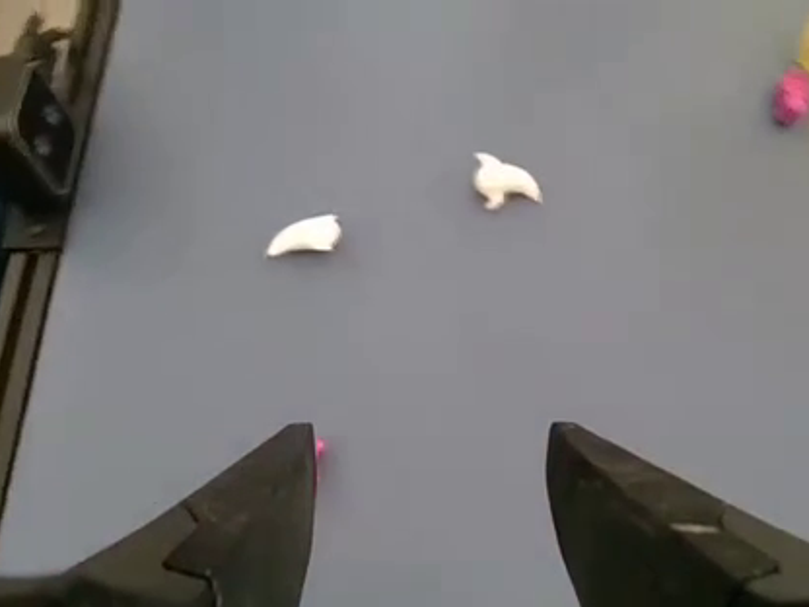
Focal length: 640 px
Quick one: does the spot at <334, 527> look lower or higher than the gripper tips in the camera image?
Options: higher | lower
lower
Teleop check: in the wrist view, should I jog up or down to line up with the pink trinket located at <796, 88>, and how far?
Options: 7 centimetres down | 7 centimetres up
7 centimetres up
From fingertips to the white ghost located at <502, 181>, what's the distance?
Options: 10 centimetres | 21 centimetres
21 centimetres
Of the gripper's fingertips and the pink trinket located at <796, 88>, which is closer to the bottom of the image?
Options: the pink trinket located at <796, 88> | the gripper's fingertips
the gripper's fingertips
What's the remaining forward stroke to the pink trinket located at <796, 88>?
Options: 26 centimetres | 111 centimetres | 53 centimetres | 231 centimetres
26 centimetres
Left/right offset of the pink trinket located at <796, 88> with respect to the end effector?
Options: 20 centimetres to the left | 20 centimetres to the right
20 centimetres to the right
